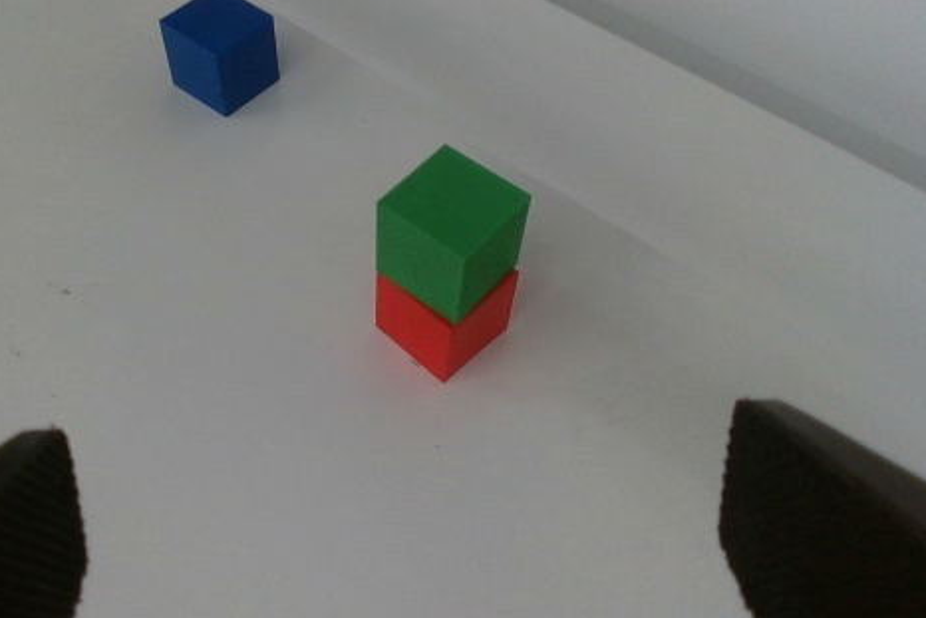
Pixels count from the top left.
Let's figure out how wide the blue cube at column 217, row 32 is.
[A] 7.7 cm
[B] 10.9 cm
[A] 7.7 cm
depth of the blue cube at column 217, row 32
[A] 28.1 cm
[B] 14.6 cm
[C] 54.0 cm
[C] 54.0 cm
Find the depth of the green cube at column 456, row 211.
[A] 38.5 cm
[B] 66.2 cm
[A] 38.5 cm
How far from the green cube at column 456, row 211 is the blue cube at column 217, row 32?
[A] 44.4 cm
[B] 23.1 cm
[B] 23.1 cm
